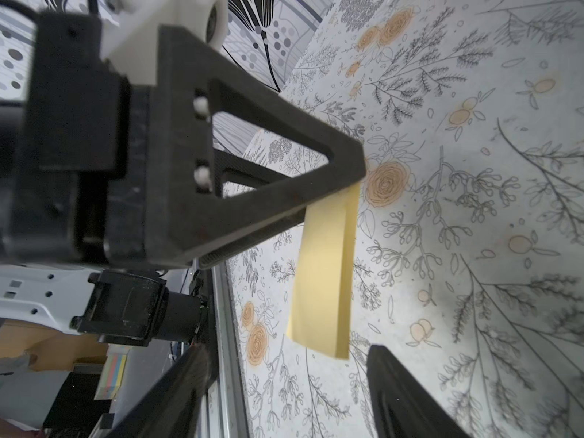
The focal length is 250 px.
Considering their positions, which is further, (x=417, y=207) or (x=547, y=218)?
(x=417, y=207)

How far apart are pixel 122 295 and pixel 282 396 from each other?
217 mm

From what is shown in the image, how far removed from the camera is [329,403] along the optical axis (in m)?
0.18

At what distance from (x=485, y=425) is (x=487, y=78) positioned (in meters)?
0.19

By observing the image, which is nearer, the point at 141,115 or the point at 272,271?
the point at 141,115

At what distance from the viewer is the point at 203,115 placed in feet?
0.25

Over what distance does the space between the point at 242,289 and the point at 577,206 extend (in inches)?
12.07

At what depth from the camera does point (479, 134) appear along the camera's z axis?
0.16 meters

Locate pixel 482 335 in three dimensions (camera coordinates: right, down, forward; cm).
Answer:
(9.8, 5.6, 12.9)

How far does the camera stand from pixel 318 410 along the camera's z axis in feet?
0.61

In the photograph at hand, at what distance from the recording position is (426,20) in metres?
0.23

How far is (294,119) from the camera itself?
93 mm

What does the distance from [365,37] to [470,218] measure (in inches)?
10.34

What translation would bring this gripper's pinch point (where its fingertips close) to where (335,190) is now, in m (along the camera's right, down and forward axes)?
(0.019, -0.061, 0.002)

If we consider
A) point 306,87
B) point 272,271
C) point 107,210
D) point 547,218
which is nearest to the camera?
point 107,210

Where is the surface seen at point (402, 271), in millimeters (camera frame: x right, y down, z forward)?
(76, 34, 173)

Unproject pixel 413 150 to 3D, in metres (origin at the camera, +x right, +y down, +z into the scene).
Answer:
(0.097, -0.051, 0.199)

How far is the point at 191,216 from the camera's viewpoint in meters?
0.07

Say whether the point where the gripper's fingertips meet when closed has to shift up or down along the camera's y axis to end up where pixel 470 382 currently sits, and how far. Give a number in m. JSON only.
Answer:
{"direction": "down", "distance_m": 0.026}

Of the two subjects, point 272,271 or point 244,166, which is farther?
point 272,271

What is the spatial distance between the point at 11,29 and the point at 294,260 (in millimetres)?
598

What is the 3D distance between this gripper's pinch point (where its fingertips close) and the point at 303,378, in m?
0.13

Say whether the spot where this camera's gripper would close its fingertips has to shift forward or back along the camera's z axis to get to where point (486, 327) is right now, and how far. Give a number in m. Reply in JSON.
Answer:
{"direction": "forward", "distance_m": 0.034}

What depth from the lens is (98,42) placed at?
66 millimetres

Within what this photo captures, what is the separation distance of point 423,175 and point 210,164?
16.6 cm

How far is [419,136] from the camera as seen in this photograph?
0.20 m

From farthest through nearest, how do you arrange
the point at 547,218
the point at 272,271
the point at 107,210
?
the point at 272,271, the point at 547,218, the point at 107,210
